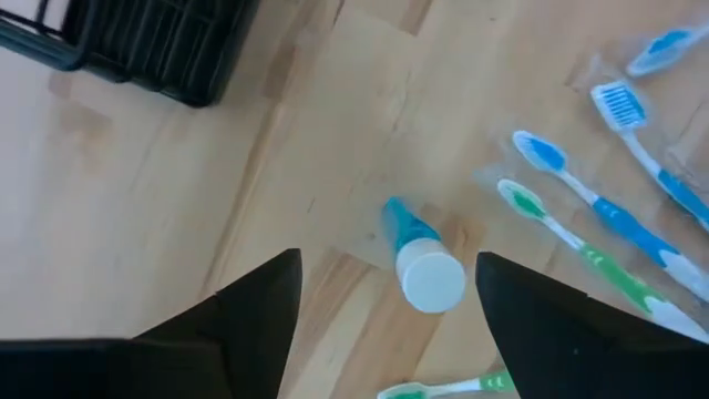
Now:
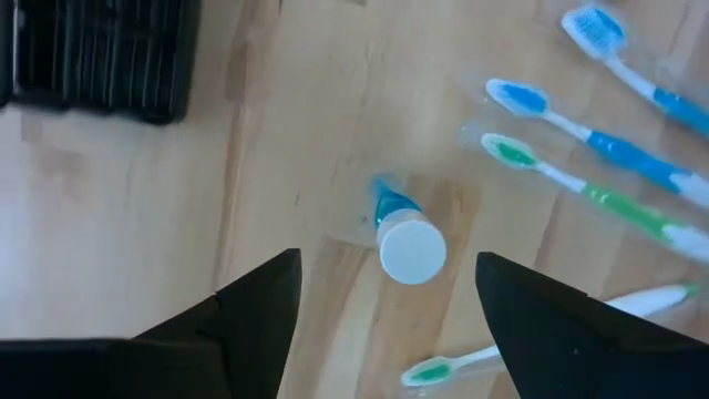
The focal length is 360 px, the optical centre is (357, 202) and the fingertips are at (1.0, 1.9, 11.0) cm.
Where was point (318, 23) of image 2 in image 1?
[368, 42]
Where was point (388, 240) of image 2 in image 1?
[414, 268]
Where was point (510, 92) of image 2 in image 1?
[534, 146]
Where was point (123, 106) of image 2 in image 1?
[173, 85]
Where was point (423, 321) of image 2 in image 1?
[406, 345]
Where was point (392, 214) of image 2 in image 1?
[417, 241]
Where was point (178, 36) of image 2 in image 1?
[233, 24]
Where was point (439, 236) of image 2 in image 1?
[461, 272]
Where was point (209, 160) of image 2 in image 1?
[233, 149]
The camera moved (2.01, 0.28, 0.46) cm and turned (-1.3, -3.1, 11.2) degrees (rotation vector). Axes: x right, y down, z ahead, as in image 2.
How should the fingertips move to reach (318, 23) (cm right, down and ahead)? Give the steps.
In image 1: (368, 42)
Lens distortion: small
Without the rotation = (368, 42) rotated by (1.3, 3.1, -11.2) degrees = (355, 31)
Parallax in x = 355 - 318 = 37 px
Pixels from centre = 355 - 357 = -2 px
Depth = (focal length · move right - pixels from centre · move ahead) / parallax = (360 · 2.01 - (-2) · 0.46) / 37 = (723.6 - (-0.92)) / 37 = 724.52 / 37 = 19.6 cm
Right of the camera = (x - centre x) · depth / focal length = (318 - 357) · 19.6 / 360 = -2.1 cm
Down from the camera = (y - centre y) · depth / focal length = (23 - 202) · 19.6 / 360 = -9.7 cm
From the fingertips = (right, down, depth) - fingertips = (-2.1, -9.7, 19.6) - (1.0, 1.9, 11.0) = (-3.1, -11.6, 8.6) cm
Would the fingertips close on that exact spot? no
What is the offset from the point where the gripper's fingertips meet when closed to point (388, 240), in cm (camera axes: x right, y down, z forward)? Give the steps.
In image 1: (414, 268)
Lens distortion: small
Without the rotation = (414, 268) rotated by (1.3, 3.1, -11.2) degrees = (445, 246)
Parallax in x = 445 - 388 = 57 px
Pixels from centre = 445 - 357 = 88 px
Depth = (focal length · move right - pixels from centre · move ahead) / parallax = (360 · 2.01 - 88 · 0.46) / 57 = (723.6 - 40.48) / 57 = 683.12 / 57 = 12.0 cm
Right of the camera = (x - centre x) · depth / focal length = (388 - 357) · 12.0 / 360 = 1.0 cm
Down from the camera = (y - centre y) · depth / focal length = (240 - 202) · 12.0 / 360 = 1.3 cm
From the fingertips = (right, down, depth) - fingertips = (1.0, 1.3, 12.0) - (1.0, 1.9, 11.0) = (0.0, -0.6, 1.0) cm
Would the fingertips close on that exact spot? maybe
